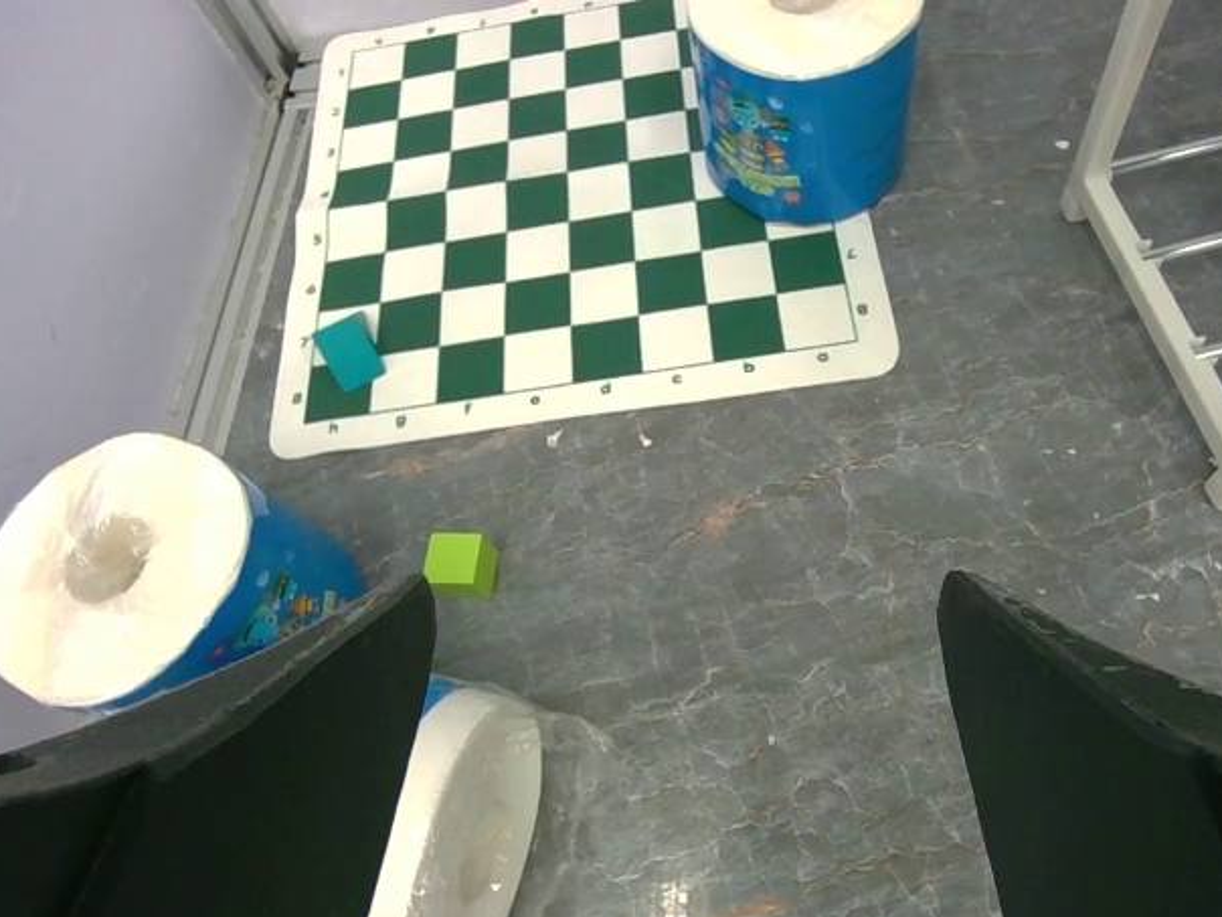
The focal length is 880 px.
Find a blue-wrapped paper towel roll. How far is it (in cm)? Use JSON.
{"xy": [806, 61], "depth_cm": 39.3}
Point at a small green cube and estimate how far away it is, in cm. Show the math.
Pixel: (460, 565)
Edge pixels: (426, 562), (496, 566)
Span in pixels = sqrt((496 - 426)**2 + (566 - 562)**2) = 70 px
Actual span ~ 3.2 cm
Depth = focal length * actual span / span in pixels = 880 * 3.2 / 70 = 40.2 cm
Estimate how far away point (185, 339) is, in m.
0.546
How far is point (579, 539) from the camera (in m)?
0.420
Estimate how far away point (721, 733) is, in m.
0.373
